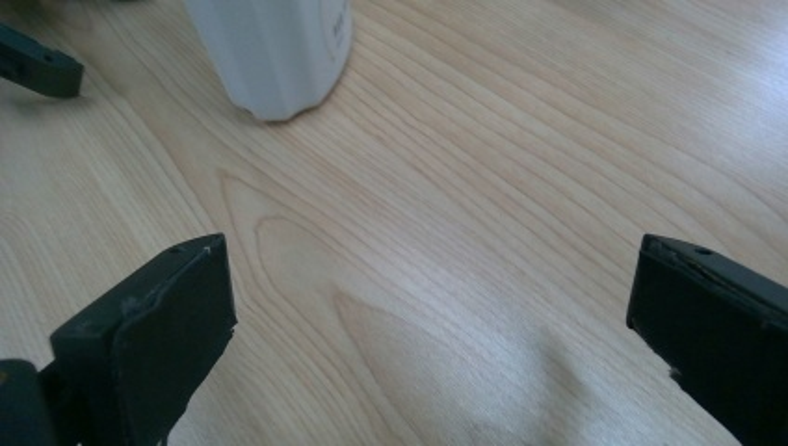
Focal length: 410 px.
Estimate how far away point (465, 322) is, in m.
0.127
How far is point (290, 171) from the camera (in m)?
0.161
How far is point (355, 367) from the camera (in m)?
0.122
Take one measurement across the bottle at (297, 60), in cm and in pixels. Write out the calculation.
Actual size ≈ 5.6 cm
Opposite edges: (212, 60), (346, 60)
Apparent size = 346 - 212 = 134 px
